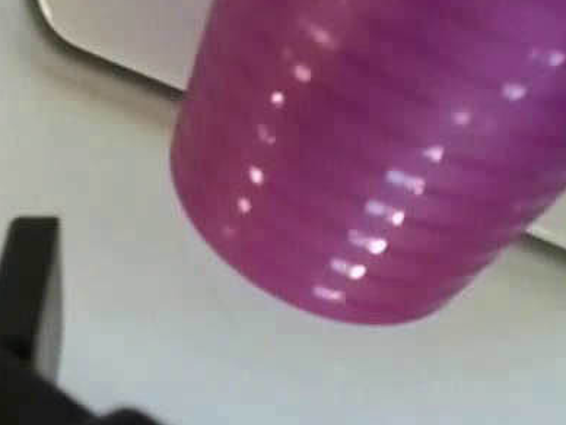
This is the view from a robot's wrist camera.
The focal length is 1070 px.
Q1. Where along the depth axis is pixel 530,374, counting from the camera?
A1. Around 23.6 centimetres.

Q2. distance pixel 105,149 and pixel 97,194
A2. Around 1.1 centimetres.

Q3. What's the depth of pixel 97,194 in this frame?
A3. Around 23.0 centimetres.

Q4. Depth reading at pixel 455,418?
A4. Around 24.2 centimetres.

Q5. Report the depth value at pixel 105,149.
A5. Around 22.6 centimetres.

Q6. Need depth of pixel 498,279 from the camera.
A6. Around 22.8 centimetres.

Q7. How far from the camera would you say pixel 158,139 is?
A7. Around 22.4 centimetres.

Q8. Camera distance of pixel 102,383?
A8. Around 24.8 centimetres.

